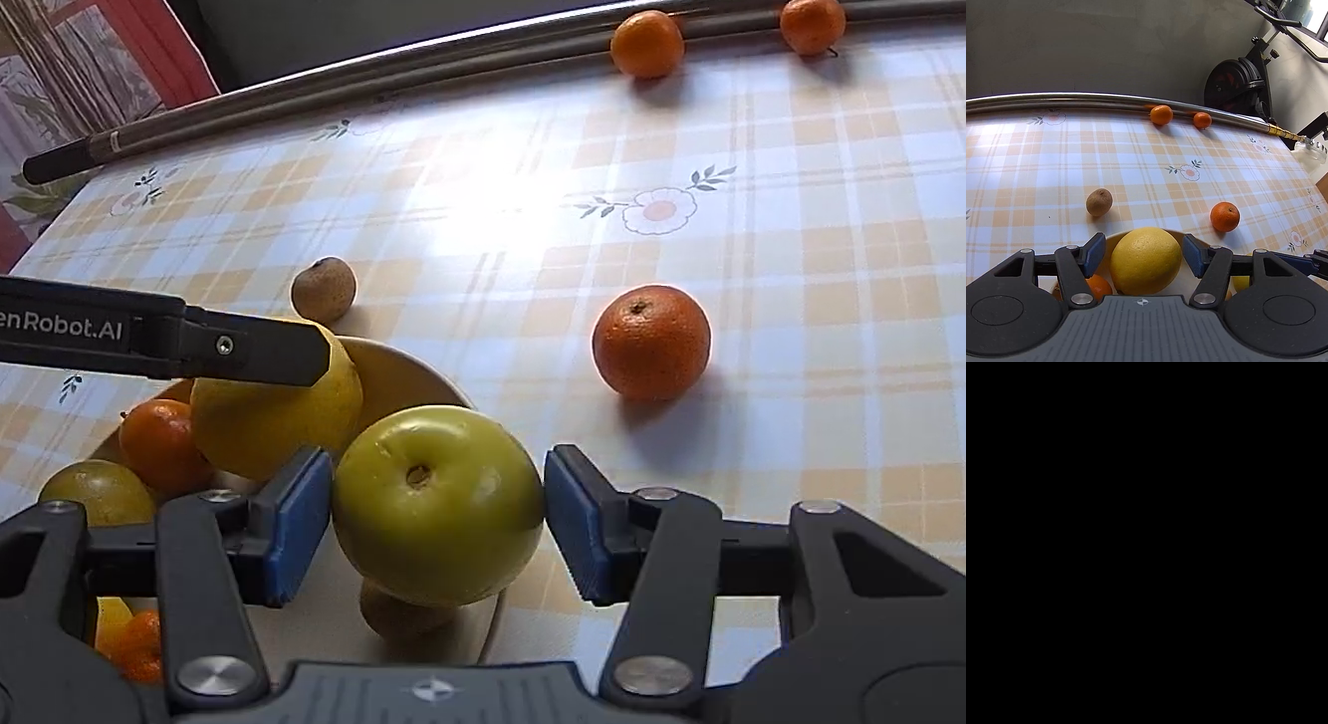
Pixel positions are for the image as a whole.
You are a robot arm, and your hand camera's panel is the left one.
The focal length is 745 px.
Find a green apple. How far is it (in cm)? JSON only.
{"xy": [439, 502], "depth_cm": 12.7}
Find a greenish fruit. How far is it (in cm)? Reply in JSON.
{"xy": [101, 493], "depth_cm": 23.1}
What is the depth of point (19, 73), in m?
0.821
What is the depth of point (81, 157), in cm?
62.9
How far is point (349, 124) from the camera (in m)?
0.466
